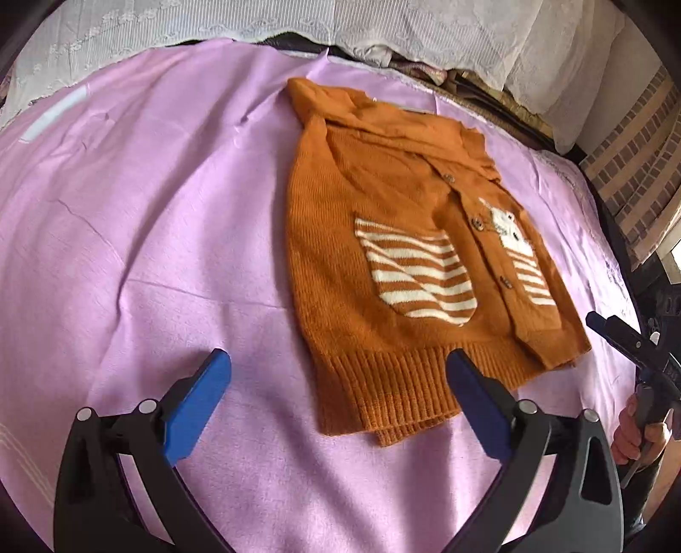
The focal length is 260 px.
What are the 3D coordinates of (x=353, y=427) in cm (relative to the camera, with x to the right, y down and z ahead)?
(0.7, 6.5, 10.2)

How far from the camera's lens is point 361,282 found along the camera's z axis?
14.0 centimetres

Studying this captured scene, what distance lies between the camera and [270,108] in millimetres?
233

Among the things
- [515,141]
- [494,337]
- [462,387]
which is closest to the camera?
[462,387]

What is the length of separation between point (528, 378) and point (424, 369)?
88 millimetres

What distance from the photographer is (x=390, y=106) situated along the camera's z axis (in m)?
0.299

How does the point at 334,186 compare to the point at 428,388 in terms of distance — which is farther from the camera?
the point at 334,186

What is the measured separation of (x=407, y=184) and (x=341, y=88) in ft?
0.695

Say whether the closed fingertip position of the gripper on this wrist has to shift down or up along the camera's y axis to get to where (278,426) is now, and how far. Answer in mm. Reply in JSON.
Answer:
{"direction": "down", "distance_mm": 30}

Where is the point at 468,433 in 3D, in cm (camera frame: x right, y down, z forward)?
(7.3, 8.6, 11.3)

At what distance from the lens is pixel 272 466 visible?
0.089 meters

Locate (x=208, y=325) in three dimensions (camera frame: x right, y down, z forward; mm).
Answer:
(-62, 22, 113)

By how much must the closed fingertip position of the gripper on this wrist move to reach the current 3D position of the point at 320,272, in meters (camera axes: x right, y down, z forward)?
(-0.009, -0.038, 0.011)

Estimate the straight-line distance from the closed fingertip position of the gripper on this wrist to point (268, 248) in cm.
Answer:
6.7

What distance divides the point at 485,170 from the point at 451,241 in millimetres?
197

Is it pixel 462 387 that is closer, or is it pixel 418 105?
pixel 462 387

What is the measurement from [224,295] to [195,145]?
0.137 m

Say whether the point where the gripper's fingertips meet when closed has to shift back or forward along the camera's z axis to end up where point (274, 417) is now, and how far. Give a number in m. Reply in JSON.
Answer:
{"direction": "back", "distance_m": 0.028}

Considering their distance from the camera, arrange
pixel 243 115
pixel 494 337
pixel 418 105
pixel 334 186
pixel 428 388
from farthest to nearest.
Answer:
pixel 418 105, pixel 243 115, pixel 334 186, pixel 494 337, pixel 428 388

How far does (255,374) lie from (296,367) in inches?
0.78

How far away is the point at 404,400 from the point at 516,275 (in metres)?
0.162

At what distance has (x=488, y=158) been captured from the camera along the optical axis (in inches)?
12.46

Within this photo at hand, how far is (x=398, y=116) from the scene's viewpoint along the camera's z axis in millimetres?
290

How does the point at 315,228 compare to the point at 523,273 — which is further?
the point at 523,273

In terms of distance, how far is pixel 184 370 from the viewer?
0.314 feet

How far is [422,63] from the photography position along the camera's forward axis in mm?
452

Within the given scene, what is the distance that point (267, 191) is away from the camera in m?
0.169
